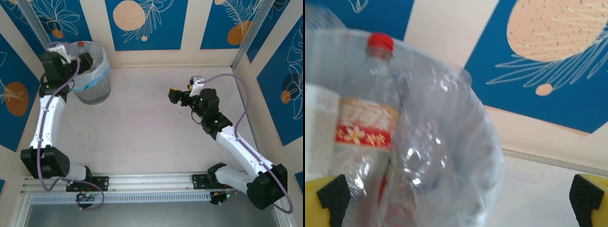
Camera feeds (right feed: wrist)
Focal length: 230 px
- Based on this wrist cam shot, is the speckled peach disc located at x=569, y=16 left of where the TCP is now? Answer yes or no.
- no
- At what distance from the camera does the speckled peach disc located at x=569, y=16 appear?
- 37.6cm
